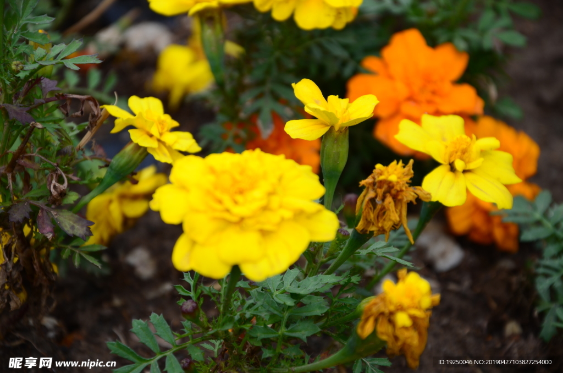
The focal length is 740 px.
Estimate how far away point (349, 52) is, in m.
0.328
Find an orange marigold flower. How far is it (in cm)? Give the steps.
Pixel: (414, 85)
Opposite edges: (347, 96), (462, 73)
Span in the image = sqrt((462 - 347)^2 + (96 - 73)^2) = 117 px
Real span ≈ 4.7 cm
Distance = focal length * real span / span in the image = 740 * 4.7 / 117 = 29.7 cm
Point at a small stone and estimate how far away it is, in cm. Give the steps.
Pixel: (142, 262)
Opposite edges: (133, 249), (150, 277)
Span in the image = sqrt((150 - 133)^2 + (277 - 249)^2) = 33 px
Real span ≈ 1.4 cm
Distance = focal length * real span / span in the image = 740 * 1.4 / 33 = 31.4 cm
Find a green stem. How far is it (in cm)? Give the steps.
Pixel: (420, 228)
Opposite edges: (370, 288), (438, 202)
Span in the image = sqrt((438 - 370)^2 + (288 - 202)^2) = 110 px
Real span ≈ 3.4 cm
Distance = focal length * real span / span in the image = 740 * 3.4 / 110 = 22.9 cm
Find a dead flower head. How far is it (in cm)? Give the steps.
Pixel: (388, 199)
Opposite edges: (371, 231), (411, 159)
Span in the image = sqrt((411 - 371)^2 + (231 - 159)^2) = 82 px
Real span ≈ 2.2 cm
Distance = focal length * real span / span in the image = 740 * 2.2 / 82 = 19.9 cm
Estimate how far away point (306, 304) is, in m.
0.215
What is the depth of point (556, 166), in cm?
37.9
